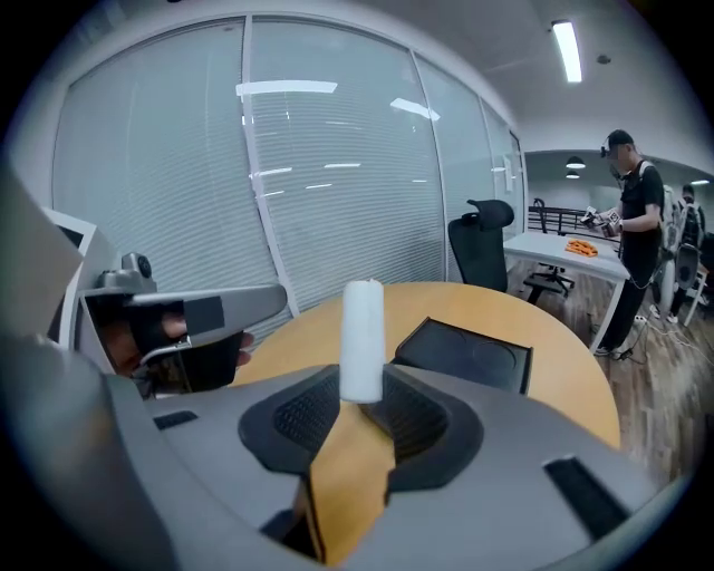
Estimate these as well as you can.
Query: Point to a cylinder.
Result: (363, 335)
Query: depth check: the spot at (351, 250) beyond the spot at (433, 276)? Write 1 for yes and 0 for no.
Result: 0
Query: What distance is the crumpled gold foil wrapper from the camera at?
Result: I can't spot any crumpled gold foil wrapper.
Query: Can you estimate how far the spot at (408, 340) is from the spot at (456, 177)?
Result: 53.6 inches
